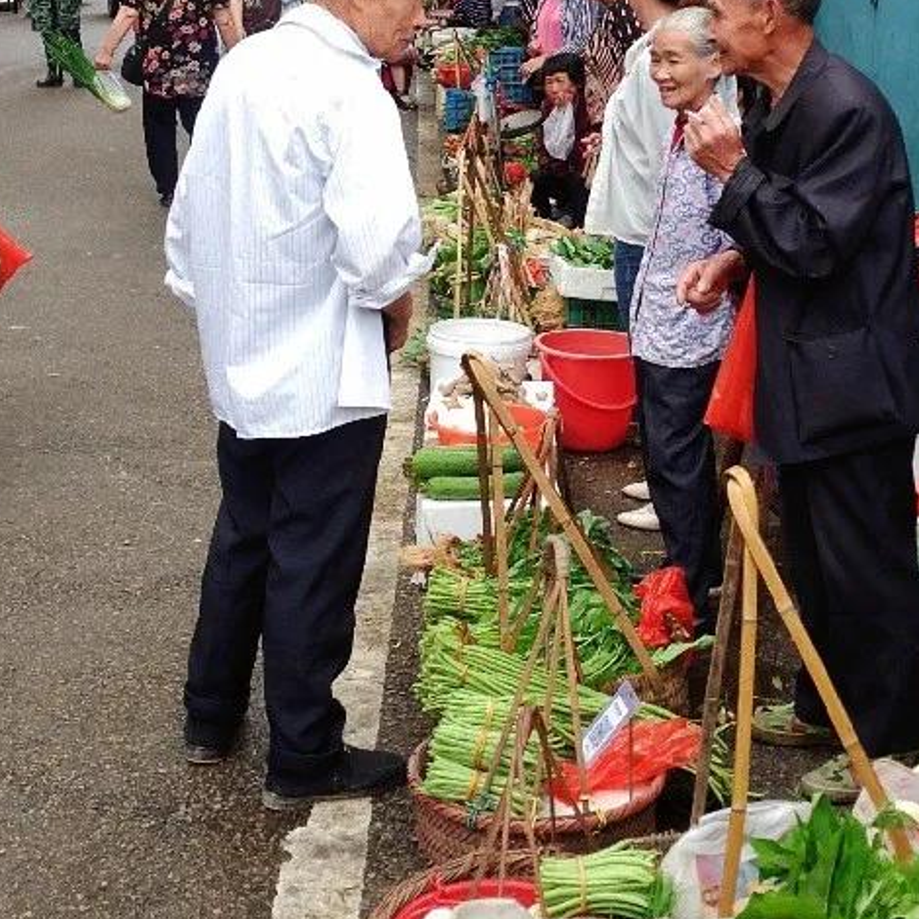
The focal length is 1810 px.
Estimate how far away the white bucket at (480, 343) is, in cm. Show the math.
Edge pixels: (426, 356), (534, 347)
True size ≈ 39.9 cm
Size in pixels = √((534 - 426)² + (356 - 347)²) = 108 px
Depth = focal length · true size / size in pixels = 1810 · 39.9 / 108 = 668.7 cm
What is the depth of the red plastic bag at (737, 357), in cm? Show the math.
Edge pixels: (747, 282), (740, 446)
True size ≈ 39.0 cm
Size in pixels = √((747 - 740)² + (446 - 282)²) = 164 px
Depth = focal length · true size / size in pixels = 1810 · 39.0 / 164 = 430.4 cm
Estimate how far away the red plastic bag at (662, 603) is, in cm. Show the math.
Edge pixels: (665, 566), (665, 648)
True size ≈ 21.0 cm
Size in pixels = 648 - 566 = 82 px
Depth = focal length · true size / size in pixels = 1810 · 21.0 / 82 = 463.5 cm
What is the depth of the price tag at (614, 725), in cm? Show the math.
Edge pixels: (634, 689), (582, 761)
True size ≈ 16.8 cm
Size in pixels = √((634 - 582)² + (761 - 689)²) = 89 px
Depth = focal length · true size / size in pixels = 1810 · 16.8 / 89 = 341.7 cm
